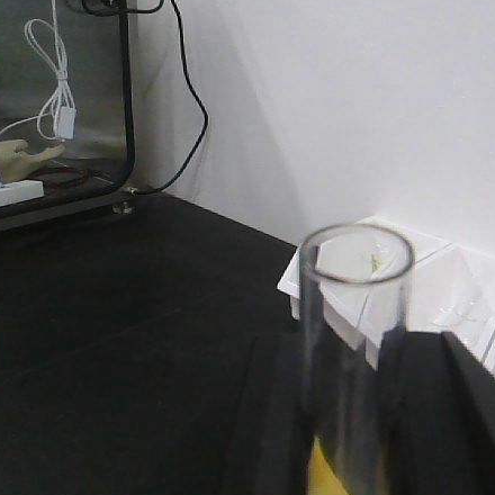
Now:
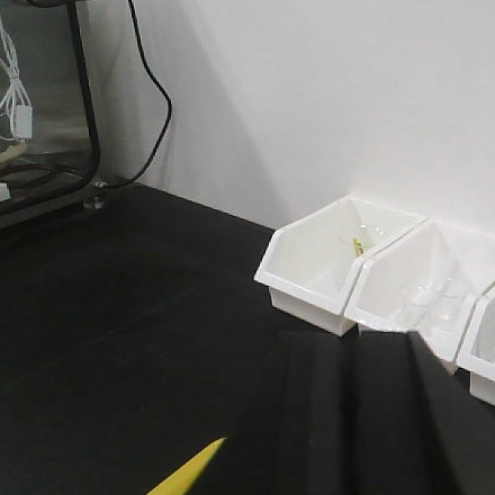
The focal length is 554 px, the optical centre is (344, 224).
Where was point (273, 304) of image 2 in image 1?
[293, 313]
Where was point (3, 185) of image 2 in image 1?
[39, 182]
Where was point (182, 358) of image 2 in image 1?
[201, 358]
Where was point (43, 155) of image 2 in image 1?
[77, 160]
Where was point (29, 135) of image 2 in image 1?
[70, 136]
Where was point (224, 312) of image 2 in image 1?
[244, 318]
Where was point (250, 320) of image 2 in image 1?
[269, 328]
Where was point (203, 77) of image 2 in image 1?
[241, 93]
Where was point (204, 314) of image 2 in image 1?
[224, 319]
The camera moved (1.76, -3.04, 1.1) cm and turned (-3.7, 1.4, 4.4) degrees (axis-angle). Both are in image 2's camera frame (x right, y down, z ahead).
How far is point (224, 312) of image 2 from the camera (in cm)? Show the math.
Match in image 1: (244, 318)
Lens distortion: small
With the camera's turn undone = (244, 318) rotated by (3.7, -1.4, -4.4) degrees = (237, 290)
Disparity in y = 290 − 312 = -22 px
Pixels from centre = 290 − 224 = 66 px
Depth = (focal length × move down − pixels from centre × move ahead) / disparity = (554 × (-3.04) − 66 × 1.1) / (-22) = (-1684.16 − 72.6) / (-22) = -1756.76 / (-22) = 79.9 cm
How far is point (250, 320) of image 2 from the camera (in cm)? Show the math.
Match in image 1: (269, 328)
Lens distortion: small
With the camera's turn undone = (269, 328) rotated by (3.7, -1.4, -4.4) degrees = (263, 298)
Disparity in y = 298 − 320 = -22 px
Pixels from centre = 298 − 224 = 74 px
Depth = (focal length × move down − pixels from centre × move ahead) / disparity = (554 × (-3.04) − 74 × 1.1) / (-22) = (-1684.16 − 81.4) / (-22) = -1765.56 / (-22) = 80.3 cm
